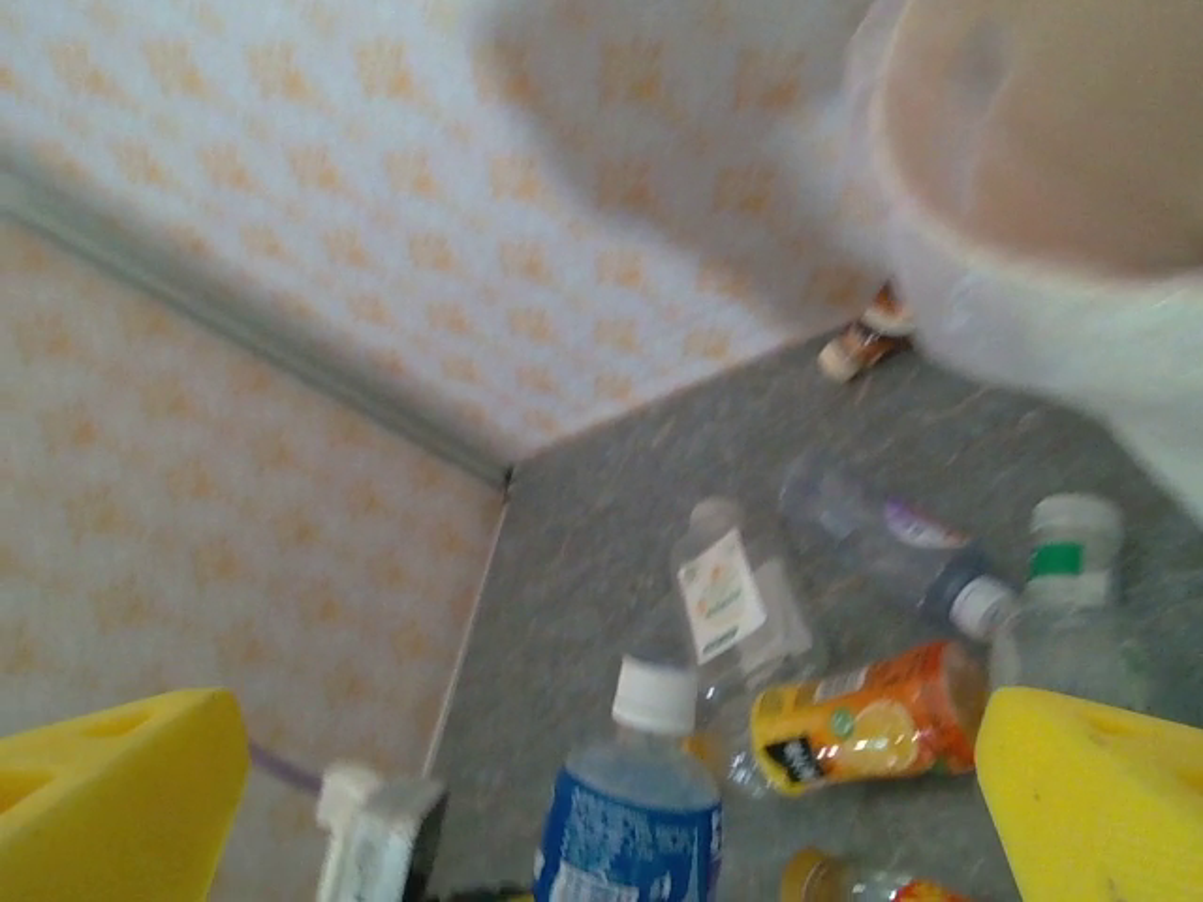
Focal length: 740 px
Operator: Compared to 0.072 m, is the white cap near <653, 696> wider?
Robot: No.
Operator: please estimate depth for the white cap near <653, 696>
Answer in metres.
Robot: Estimated at 0.275 m.
